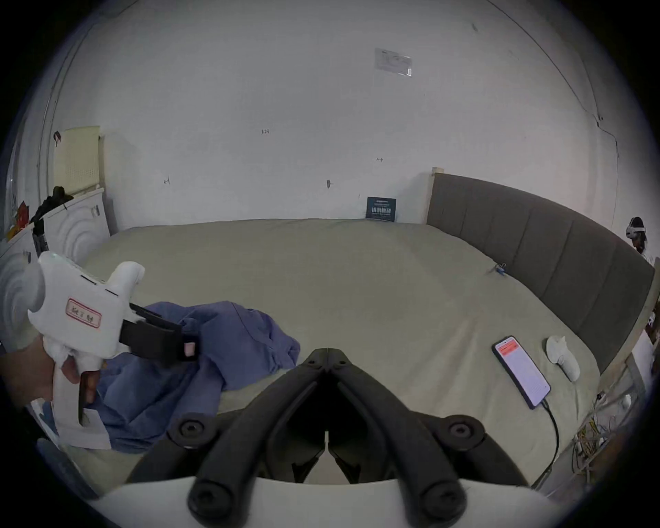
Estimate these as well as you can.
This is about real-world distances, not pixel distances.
How far are the spot at <423, 120> and the spot at <209, 216> from each other?
134.9 centimeters

How much more distant from the viewpoint is the spot at <345, 196> than the spot at <315, 293>?
60.0 centimeters

Depth-wise, which is further back, the spot at <260, 298> or the spot at <257, 180>?
The spot at <257, 180>

What distance is the spot at <209, 216> from the camera at?
96.5 centimeters

Please identify which of the spot at <486, 247> and the spot at <423, 120> is nearest the camera.
The spot at <486, 247>

